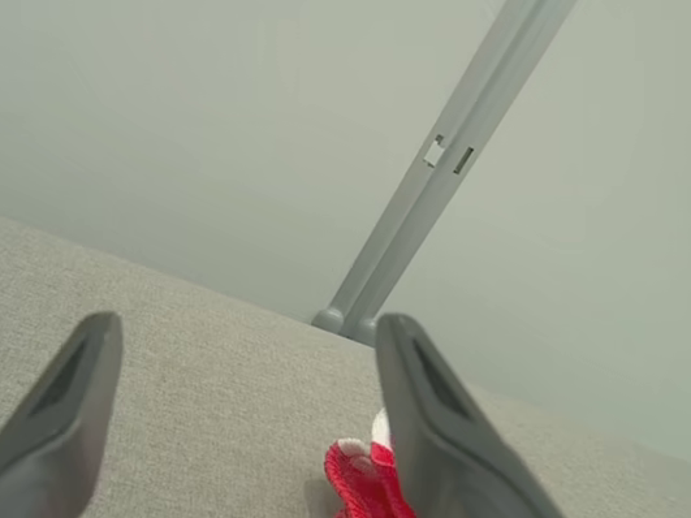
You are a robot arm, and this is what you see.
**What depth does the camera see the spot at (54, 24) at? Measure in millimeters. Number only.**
644

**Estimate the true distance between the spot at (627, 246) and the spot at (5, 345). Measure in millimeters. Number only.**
826

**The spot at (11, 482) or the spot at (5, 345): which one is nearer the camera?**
spot at (11, 482)

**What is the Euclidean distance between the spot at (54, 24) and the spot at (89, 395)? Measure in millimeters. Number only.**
682

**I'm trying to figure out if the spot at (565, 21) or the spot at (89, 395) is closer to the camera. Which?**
spot at (89, 395)

